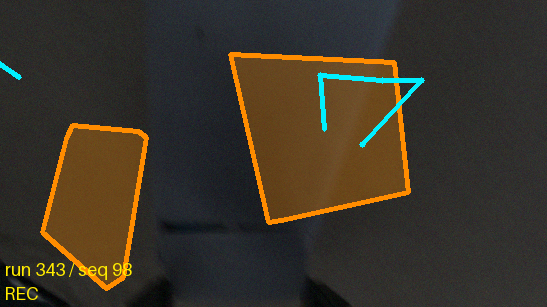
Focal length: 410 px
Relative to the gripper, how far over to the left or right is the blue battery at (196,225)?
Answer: Maybe 0.5 inches to the left.
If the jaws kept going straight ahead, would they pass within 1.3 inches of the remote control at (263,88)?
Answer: nope
